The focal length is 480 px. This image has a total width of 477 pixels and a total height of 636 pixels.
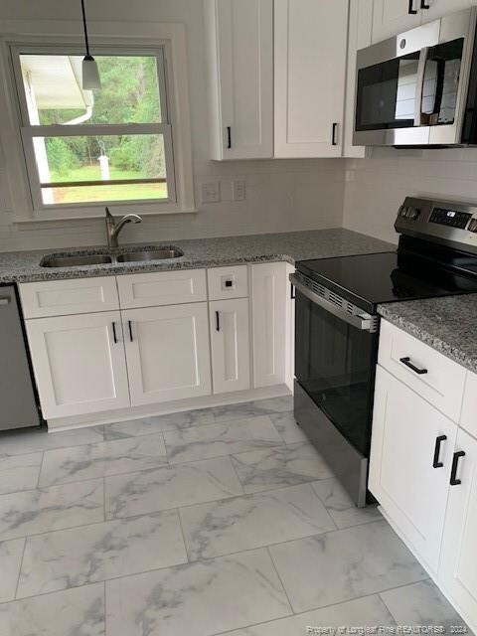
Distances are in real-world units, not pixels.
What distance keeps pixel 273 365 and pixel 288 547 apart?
1.14 metres

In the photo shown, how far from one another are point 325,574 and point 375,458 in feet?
1.47

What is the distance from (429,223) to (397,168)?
560 millimetres

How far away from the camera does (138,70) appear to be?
275 cm

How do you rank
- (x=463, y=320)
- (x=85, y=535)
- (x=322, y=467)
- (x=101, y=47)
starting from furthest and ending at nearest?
(x=101, y=47)
(x=322, y=467)
(x=85, y=535)
(x=463, y=320)

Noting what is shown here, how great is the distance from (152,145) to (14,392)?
160cm

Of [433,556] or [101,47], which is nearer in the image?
[433,556]

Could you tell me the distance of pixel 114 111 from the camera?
2768 millimetres

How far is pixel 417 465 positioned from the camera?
157cm

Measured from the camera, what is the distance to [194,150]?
2896 mm

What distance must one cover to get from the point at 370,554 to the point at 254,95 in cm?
225

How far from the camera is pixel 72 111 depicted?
2705 millimetres

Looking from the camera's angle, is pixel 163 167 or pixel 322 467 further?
pixel 163 167

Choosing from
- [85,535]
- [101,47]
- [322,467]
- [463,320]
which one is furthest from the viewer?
[101,47]

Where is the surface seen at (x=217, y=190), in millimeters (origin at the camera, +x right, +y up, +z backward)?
(-134, 799, -2998)

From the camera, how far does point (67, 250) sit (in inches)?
112

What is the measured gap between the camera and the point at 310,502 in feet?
6.66

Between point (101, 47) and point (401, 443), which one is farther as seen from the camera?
point (101, 47)

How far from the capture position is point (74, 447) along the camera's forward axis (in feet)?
8.08

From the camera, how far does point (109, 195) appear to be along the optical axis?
9.46 ft

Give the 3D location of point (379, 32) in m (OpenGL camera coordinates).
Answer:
(0.61, 1.25, -2.09)

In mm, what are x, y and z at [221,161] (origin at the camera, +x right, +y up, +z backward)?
(-106, 953, -2918)

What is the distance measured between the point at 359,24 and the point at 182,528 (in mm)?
2386
